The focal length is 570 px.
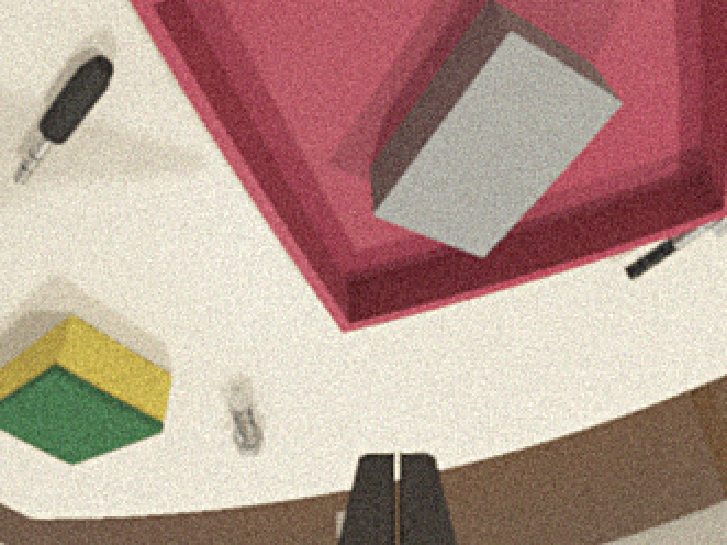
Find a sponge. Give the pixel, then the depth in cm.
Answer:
(77, 394), 23.6 cm

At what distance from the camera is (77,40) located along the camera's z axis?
0.150 m

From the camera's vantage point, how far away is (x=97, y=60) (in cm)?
14.9

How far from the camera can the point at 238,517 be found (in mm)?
2636

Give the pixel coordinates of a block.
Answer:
(488, 132)

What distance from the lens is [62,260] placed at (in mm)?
221

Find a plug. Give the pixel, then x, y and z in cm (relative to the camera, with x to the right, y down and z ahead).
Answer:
(66, 113), at (-9.2, -4.6, 15.5)

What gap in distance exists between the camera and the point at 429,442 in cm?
35.6

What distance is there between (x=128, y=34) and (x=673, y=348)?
1.020 feet

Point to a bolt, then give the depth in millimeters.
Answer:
(670,247), 214 millimeters

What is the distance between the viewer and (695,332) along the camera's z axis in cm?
28.7

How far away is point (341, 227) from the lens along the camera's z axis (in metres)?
0.207

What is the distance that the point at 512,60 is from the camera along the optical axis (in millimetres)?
134

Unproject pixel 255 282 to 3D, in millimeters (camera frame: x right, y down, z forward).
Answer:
(-44, 5, 233)

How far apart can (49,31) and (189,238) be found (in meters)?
0.094

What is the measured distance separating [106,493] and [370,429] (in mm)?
263

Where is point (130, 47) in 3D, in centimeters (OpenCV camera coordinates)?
(-7.1, -6.6, 15.3)
